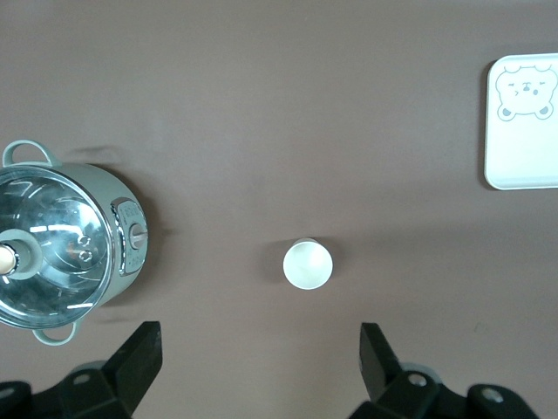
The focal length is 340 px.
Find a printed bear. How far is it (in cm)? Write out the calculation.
Position in the image: (526, 89)
Opposite edges: (526, 67), (528, 114)
Apparent span = sqrt((528 - 526)**2 + (114 - 67)**2) = 47 px
Physical span ~ 7.8 cm
Distance from the camera = focal length * physical span / apparent span = 340 * 7.8 / 47 = 56.4 cm
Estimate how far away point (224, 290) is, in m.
0.623
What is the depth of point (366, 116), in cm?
58.1
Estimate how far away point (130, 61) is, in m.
0.578
